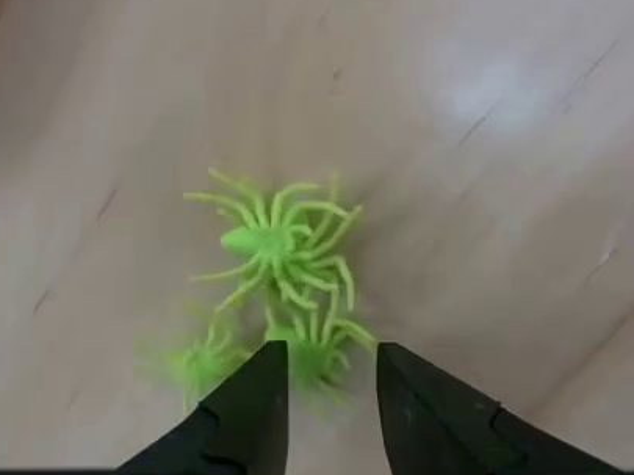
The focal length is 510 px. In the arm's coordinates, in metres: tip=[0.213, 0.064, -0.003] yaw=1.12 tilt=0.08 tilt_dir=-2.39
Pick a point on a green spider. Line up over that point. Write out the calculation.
Green spider: at (285, 246)
Spot straight below the gripper: (334, 350)
Error right in the picture: about -0.010 m
Error up in the picture: about 0.025 m
Picture right, in the arm's axes = (cos(yaw), sin(yaw)) = (cos(1.12), sin(1.12)) = (0.436, 0.900)
Picture up, in the arm's axes = (-sin(yaw), cos(yaw)) = (-0.900, 0.436)
Move = error right * picture right + error up * picture up = -0.010 * (0.436, 0.900) + 0.025 * (-0.900, 0.436) = (-0.027, 0.002) m
Target = tip + move = (0.213, 0.064) + (-0.027, 0.002) = (0.186, 0.066) m
Length of the move = sqrt((-0.027)^2 + 0.002^2) = 0.027 m
Lined up before the move (within 0.02 m)? 0.027 >= 0.02, so no
